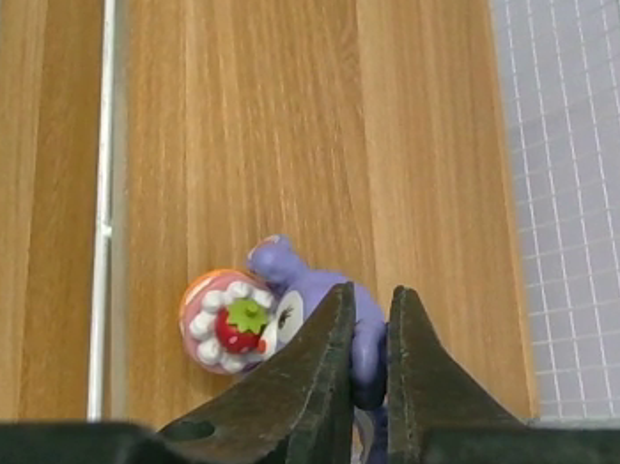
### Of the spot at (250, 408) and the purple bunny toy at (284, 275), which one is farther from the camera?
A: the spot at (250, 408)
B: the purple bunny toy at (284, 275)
B

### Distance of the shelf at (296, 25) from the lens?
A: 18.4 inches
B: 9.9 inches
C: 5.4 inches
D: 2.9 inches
B

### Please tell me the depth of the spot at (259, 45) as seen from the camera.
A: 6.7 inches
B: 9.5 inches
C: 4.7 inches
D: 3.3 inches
B

